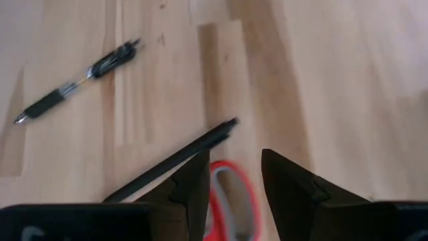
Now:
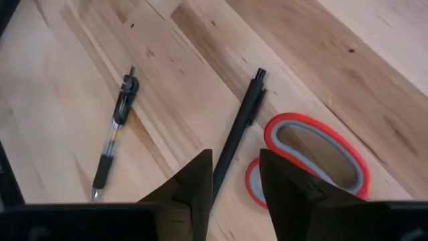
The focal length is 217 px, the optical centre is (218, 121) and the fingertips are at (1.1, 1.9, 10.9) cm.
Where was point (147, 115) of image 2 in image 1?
[124, 85]
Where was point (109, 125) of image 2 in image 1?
[81, 68]
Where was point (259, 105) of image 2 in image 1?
[218, 142]
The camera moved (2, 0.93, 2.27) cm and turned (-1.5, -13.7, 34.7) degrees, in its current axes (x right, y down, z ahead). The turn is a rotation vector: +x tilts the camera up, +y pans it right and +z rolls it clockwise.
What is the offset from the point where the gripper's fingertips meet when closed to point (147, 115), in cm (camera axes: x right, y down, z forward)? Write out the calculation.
Match in image 1: (124, 85)
Lens distortion: small
Corrected for the turn = (124, 85) rotated by (1.5, 13.7, -34.7) degrees = (173, 123)
Disparity in x = 173 − 147 = 26 px
Pixels from centre = 173 − 218 = -45 px
Depth = (focal length × move right − pixels from centre × move ahead) ÷ disparity = (217 × 2 − (-45) × 2.27) ÷ 26 = (434 − (-102.15)) ÷ 26 = 536.15 ÷ 26 = 20.6 cm
Right of the camera = (x − centre x) × depth ÷ focal length = (147 − 218) × 20.6 ÷ 217 = -6.7 cm
Down from the camera = (y − centre y) × depth ÷ focal length = (115 − 121) × 20.6 ÷ 217 = -0.6 cm
Offset = (right, down, depth) − fingertips = (-6.7, -0.6, 20.6) − (1.1, 1.9, 10.9) = (-7.8, -2.5, 9.7) cm
Between the fingers? no
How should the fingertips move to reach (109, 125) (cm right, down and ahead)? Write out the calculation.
Match in image 1: (81, 68)
Lens distortion: small
Corrected for the turn = (81, 68) rotated by (1.5, 13.7, -34.7) degrees = (136, 132)
Disparity in x = 136 − 109 = 27 px
Pixels from centre = 136 − 218 = -82 px
Depth = (focal length × move right − pixels from centre × move ahead) ÷ disparity = (217 × 2 − (-82) × 2.27) ÷ 27 = (434 − (-186.14)) ÷ 27 = 620.14 ÷ 27 = 23.0 cm
Right of the camera = (x − centre x) × depth ÷ focal length = (109 − 218) × 23.0 ÷ 217 = -11.6 cm
Down from the camera = (y − centre y) × depth ÷ focal length = (125 − 121) × 23.0 ÷ 217 = 0.4 cm
Offset = (right, down, depth) − fingertips = (-11.6, 0.4, 23.0) − (1.1, 1.9, 10.9) = (-12.7, -1.5, 12.1) cm
Between the fingers? no
